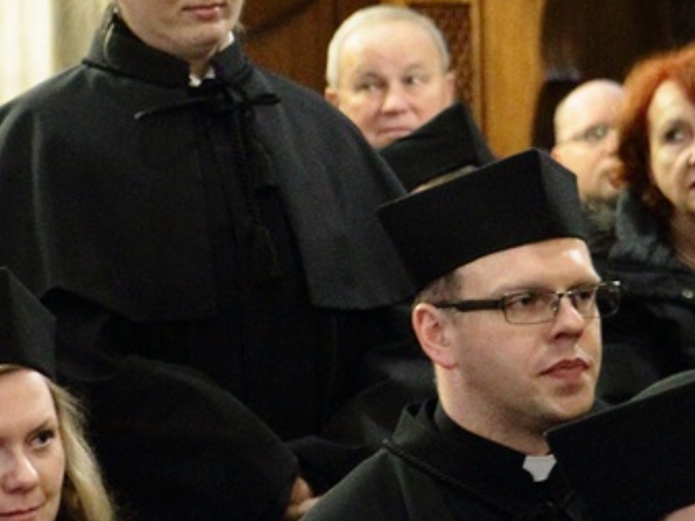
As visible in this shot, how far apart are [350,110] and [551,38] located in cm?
279

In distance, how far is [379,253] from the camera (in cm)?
670

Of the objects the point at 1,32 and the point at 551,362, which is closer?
the point at 551,362

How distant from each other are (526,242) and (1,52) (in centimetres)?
859

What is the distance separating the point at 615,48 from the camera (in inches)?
489

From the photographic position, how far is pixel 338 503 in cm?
554

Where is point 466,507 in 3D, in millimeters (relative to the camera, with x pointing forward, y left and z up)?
(5522, -170, -354)

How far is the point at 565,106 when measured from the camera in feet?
32.9

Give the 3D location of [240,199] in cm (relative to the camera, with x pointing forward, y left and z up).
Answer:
(657, 18, 10)

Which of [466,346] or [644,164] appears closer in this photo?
[466,346]

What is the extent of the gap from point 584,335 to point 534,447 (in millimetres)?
187

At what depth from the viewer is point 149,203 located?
6525 millimetres

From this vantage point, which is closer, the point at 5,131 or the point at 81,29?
the point at 5,131

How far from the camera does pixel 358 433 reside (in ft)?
21.0

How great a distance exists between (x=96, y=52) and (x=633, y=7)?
19.8 ft

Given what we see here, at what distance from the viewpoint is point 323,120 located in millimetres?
6847

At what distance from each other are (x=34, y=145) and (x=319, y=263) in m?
0.53

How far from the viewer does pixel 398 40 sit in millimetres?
8762

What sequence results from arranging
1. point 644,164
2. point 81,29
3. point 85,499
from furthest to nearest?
point 81,29 → point 644,164 → point 85,499

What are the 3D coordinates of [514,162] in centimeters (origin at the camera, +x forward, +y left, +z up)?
(573, -25, 15)

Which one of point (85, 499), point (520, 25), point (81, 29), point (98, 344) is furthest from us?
point (81, 29)

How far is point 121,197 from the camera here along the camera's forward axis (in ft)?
21.4

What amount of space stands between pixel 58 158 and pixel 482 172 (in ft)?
3.58
